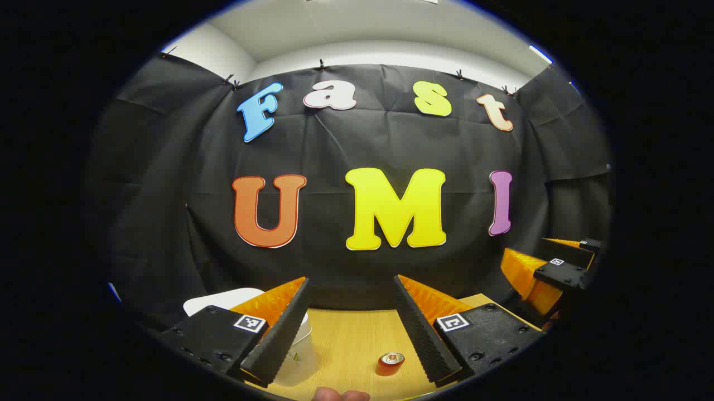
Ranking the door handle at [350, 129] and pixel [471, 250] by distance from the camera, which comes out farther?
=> I'd need a view that shows the door handle, and this one doesn't.
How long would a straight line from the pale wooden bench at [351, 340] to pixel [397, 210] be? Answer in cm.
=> My estimate is 51.1cm.
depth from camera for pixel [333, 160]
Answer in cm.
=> Close to 58.5cm.
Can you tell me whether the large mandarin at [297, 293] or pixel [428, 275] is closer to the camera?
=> The camera can't see the large mandarin from here.
